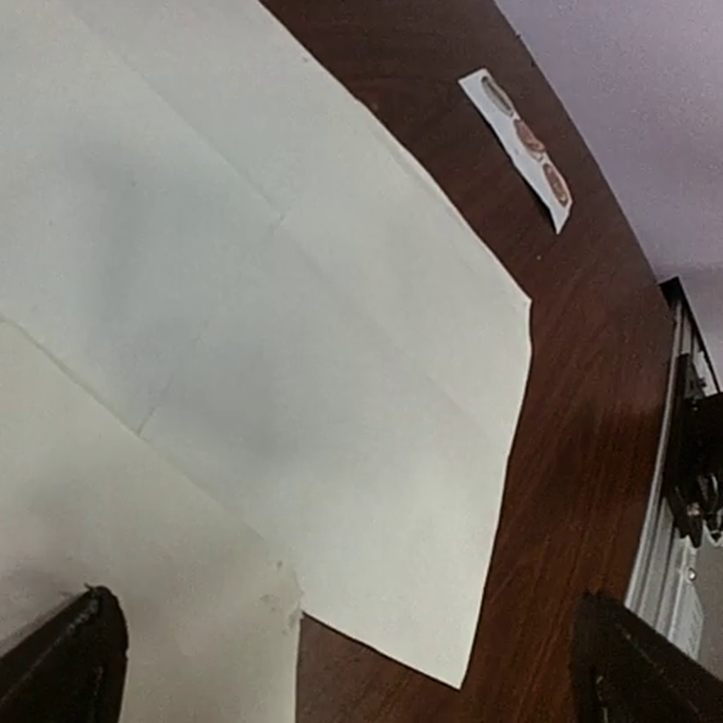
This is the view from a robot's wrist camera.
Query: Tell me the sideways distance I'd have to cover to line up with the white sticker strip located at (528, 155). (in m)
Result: right: 0.118 m
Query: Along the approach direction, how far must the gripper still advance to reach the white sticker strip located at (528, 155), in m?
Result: 0.304 m
